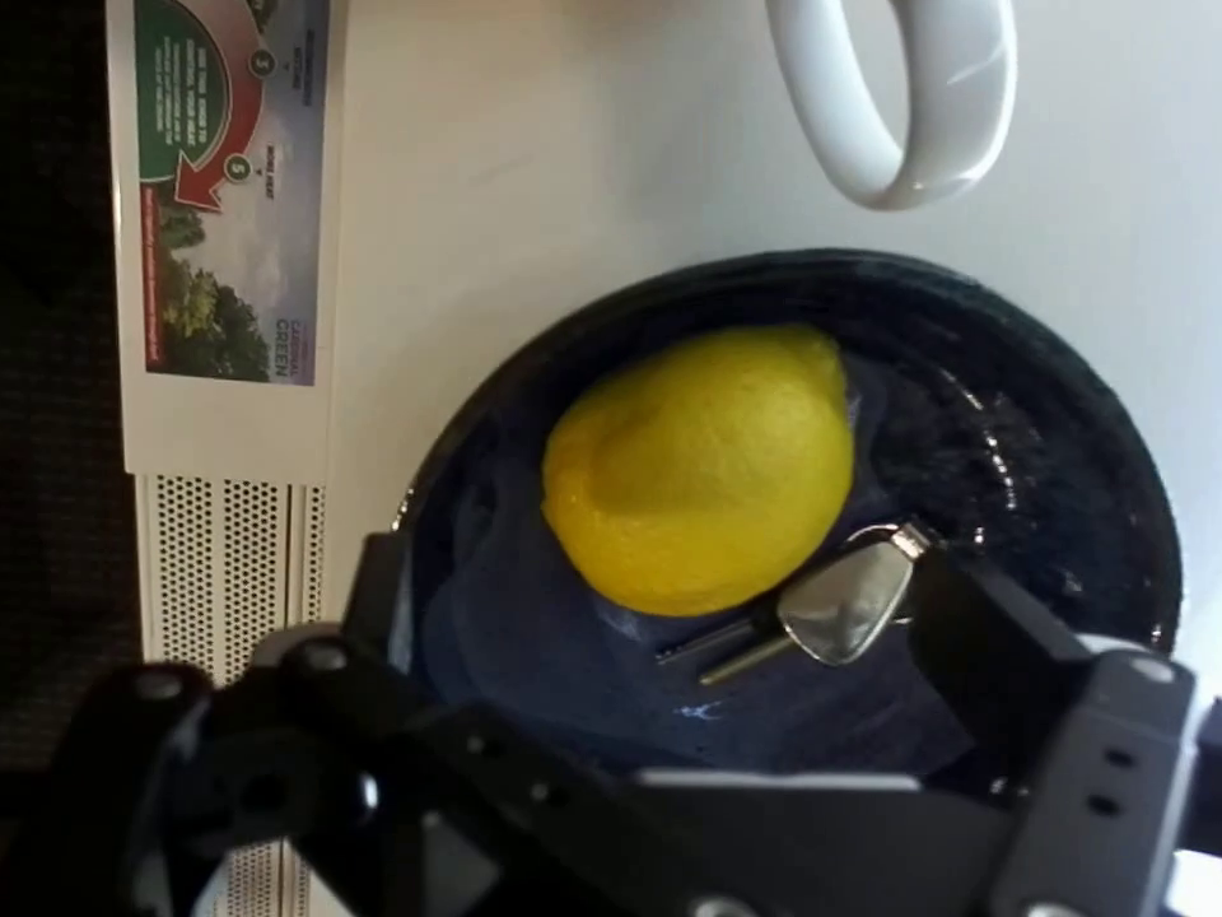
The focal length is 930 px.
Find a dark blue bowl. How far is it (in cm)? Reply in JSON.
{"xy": [1034, 510], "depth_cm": 23.1}
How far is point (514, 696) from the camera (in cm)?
26.3
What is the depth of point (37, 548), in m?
1.117
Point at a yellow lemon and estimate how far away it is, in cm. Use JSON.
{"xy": [703, 464], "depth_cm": 18.6}
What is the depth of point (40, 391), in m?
1.030
